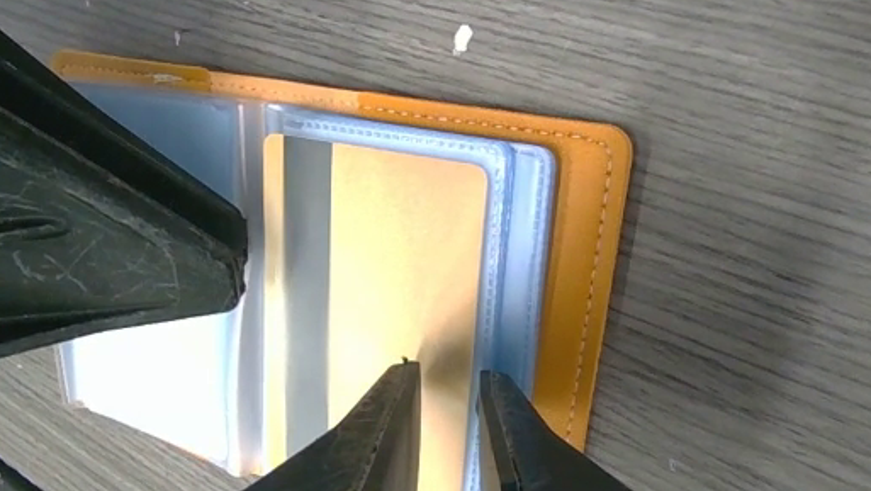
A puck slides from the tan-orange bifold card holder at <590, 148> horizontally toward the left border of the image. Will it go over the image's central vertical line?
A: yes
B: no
A
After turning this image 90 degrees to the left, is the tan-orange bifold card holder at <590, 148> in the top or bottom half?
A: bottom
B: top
B
